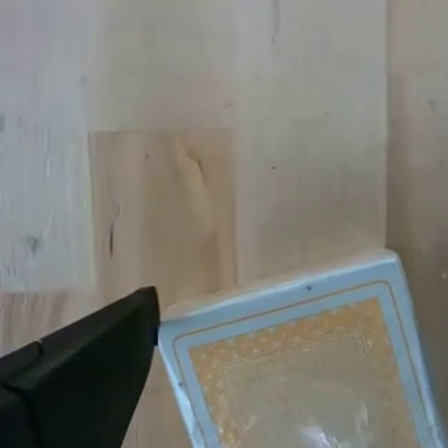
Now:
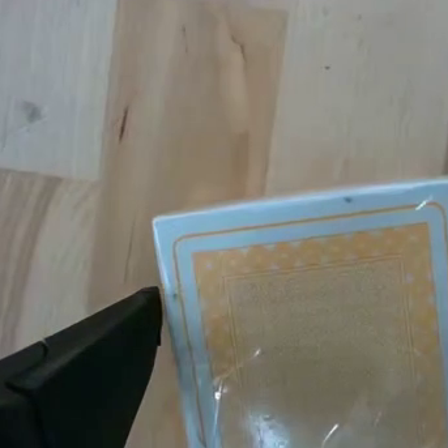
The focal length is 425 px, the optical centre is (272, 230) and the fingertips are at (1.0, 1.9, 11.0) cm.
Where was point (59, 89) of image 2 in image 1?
[53, 221]
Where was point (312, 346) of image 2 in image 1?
[298, 409]
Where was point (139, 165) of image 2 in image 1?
[129, 273]
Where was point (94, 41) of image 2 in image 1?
[75, 178]
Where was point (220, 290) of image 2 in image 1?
[216, 375]
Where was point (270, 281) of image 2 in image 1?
[256, 362]
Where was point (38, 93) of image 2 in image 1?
[36, 227]
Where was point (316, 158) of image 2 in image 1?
[277, 247]
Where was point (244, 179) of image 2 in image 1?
[218, 273]
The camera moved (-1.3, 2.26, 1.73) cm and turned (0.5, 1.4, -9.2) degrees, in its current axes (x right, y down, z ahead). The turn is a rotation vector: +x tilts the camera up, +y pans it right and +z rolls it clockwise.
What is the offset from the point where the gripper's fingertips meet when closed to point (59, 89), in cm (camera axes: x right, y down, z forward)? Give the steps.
Same point in image 1: (53, 221)
Lens distortion: small
Corrected for the turn = (53, 221) rotated by (-0.5, -1.4, 9.2) degrees = (44, 188)
Parallax in y = 188 - 89 = 99 px
Pixels from centre = 188 - 230 = -42 px
Depth = (focal length * move down - pixels from centre * move ahead) / parallax = (425 * 2.26 - (-42) * 1.73) / 99 = (960.5 - (-72.66)) / 99 = 1033.16 / 99 = 10.4 cm
Right of the camera = (x - centre x) * depth / focal length = (59 - 272) * 10.4 / 425 = -5.2 cm
Down from the camera = (y - centre y) * depth / focal length = (89 - 230) * 10.4 / 425 = -3.5 cm
From the fingertips = (right, down, depth) - fingertips = (-5.2, -3.5, 10.4) - (1.0, 1.9, 11.0) = (-6.2, -5.4, -0.6) cm
Between the fingers? no
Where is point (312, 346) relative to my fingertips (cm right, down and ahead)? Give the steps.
Same point in image 1: (298, 409)
Lens distortion: small
Corrected for the turn = (298, 409) rotated by (-0.5, -1.4, 9.2) degrees = (258, 414)
Parallax in y = 414 - 346 = 68 px
Pixels from centre = 414 - 230 = 184 px
Depth = (focal length * move down - pixels from centre * move ahead) / parallax = (425 * 2.26 - 184 * 1.73) / 68 = (960.5 - 318.32) / 68 = 642.18 / 68 = 9.4 cm
Right of the camera = (x - centre x) * depth / focal length = (312 - 272) * 9.4 / 425 = 0.9 cm
Down from the camera = (y - centre y) * depth / focal length = (346 - 230) * 9.4 / 425 = 2.6 cm
From the fingertips = (right, down, depth) - fingertips = (0.9, 2.6, 9.4) - (1.0, 1.9, 11.0) = (-0.1, 0.7, -1.6) cm
Between the fingers? yes
